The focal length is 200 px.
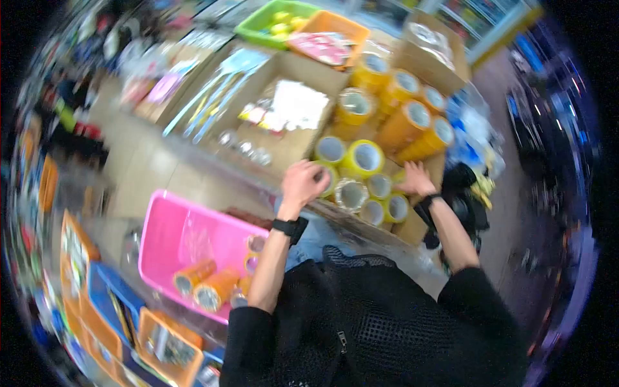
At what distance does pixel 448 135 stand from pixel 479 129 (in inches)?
5.87

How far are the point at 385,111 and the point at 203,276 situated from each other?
0.887 m

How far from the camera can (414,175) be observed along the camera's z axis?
1.490 feet

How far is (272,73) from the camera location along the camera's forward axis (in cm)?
64.0

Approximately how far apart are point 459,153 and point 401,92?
0.256 meters

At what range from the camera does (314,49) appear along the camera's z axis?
0.587 metres

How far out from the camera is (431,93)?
1.410 ft

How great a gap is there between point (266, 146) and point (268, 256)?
0.392m

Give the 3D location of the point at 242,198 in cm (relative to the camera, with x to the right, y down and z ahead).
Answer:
(-38.2, 3.8, 125.5)

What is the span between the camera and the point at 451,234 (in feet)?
0.982

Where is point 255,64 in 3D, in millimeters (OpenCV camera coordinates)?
(-176, -496, 642)

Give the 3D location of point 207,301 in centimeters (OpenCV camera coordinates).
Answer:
(-31.5, 36.4, 54.6)

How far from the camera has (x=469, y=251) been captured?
26.7 centimetres

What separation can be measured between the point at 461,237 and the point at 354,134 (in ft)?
1.555

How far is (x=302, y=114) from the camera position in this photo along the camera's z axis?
26.43 inches

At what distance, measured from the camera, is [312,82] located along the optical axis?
0.647m

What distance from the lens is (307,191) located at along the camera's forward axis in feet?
1.355

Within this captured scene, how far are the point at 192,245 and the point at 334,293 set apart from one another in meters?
0.813
